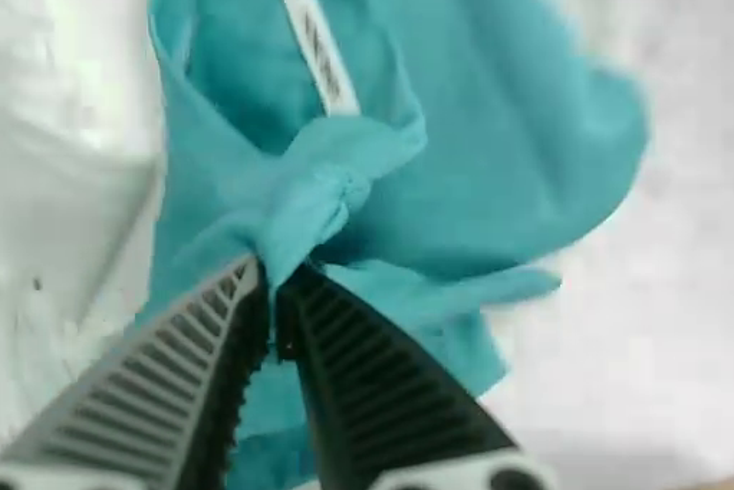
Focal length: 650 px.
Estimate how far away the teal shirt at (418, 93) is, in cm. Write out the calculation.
Real size: about 15.5 cm
Edges: (152, 33), (642, 145)
Size in pixels = sqrt((642 - 152)^2 + (145 - 33)^2) = 503 px
Distance = focal length * real size / size in pixels = 650 * 15.5 / 503 = 20.0 cm
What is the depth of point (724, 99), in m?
0.196
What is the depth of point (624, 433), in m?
0.224
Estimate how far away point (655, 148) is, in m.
0.203
